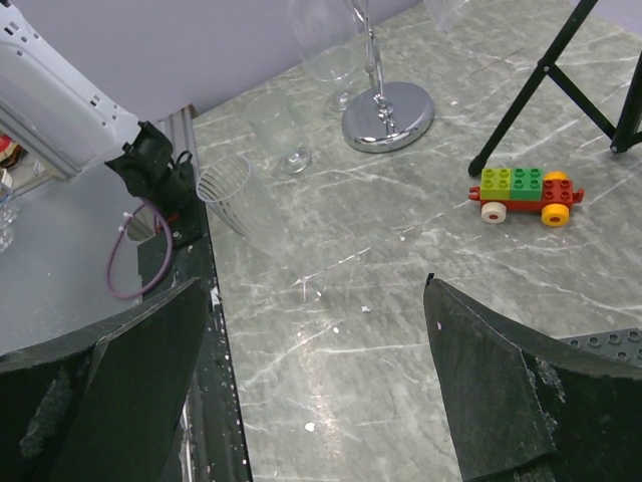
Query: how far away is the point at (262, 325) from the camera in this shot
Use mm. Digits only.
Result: 495
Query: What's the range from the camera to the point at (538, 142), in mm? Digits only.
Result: 520
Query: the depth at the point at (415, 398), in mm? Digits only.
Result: 392
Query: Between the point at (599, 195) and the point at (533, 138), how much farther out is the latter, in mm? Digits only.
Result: 76
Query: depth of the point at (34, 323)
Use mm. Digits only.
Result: 627
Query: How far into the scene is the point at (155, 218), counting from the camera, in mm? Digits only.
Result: 673
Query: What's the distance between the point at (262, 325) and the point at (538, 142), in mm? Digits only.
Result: 433
